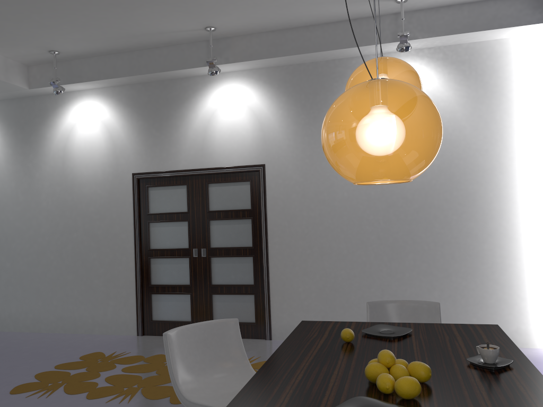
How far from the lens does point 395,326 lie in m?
2.62

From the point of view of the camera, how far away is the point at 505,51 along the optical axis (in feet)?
16.0

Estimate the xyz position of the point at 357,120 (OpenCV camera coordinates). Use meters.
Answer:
(0.23, -0.23, 1.28)

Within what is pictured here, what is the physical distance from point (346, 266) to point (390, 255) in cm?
50

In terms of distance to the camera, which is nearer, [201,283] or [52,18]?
[52,18]

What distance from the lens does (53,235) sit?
20.6 ft

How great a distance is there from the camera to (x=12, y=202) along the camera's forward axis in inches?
255

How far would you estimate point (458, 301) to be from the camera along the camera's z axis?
4963mm

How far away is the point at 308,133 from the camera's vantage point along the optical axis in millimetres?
5415

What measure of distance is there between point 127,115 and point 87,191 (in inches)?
44.5

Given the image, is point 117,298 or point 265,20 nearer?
point 265,20

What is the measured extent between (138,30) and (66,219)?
2.71 metres

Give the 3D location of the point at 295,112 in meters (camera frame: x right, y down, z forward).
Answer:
(0.28, -1.06, 5.46)

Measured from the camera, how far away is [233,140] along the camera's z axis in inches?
222

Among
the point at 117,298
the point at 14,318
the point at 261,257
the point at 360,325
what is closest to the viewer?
the point at 360,325

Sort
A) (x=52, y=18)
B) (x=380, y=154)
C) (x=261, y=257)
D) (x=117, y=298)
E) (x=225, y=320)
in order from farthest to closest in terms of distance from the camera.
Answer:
(x=117, y=298) > (x=261, y=257) > (x=52, y=18) > (x=225, y=320) > (x=380, y=154)

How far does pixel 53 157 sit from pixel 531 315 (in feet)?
19.8

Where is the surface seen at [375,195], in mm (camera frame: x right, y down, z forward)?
(1153, -91, 5205)

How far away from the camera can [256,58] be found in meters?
5.28

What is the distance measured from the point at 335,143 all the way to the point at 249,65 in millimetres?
4377

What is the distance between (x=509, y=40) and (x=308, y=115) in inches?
87.6

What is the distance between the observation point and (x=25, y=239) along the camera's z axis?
6.40m

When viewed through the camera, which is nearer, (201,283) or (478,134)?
(478,134)
